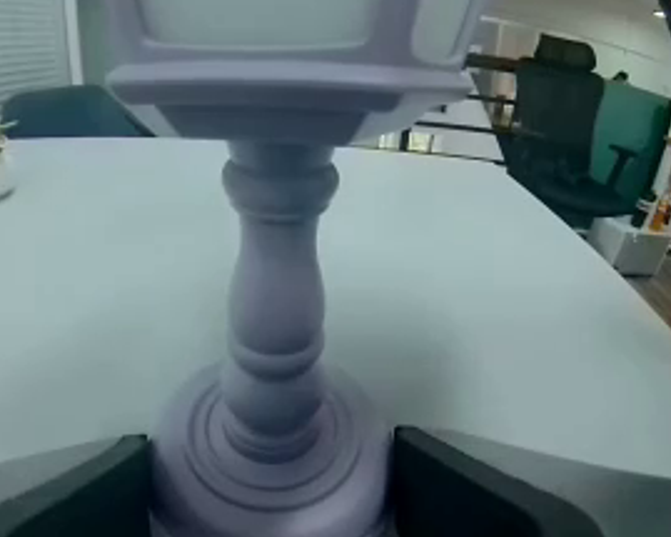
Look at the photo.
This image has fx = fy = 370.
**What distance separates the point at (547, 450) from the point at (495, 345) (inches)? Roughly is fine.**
Close to 2 inches.

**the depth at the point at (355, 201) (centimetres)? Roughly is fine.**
I'd say 33 centimetres.

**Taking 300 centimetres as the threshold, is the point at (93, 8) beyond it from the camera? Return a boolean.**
false

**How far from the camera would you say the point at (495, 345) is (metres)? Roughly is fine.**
0.18 metres, roughly.

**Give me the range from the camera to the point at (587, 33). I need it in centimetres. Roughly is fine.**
About 303 centimetres.

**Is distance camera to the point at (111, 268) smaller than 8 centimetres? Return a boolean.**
false

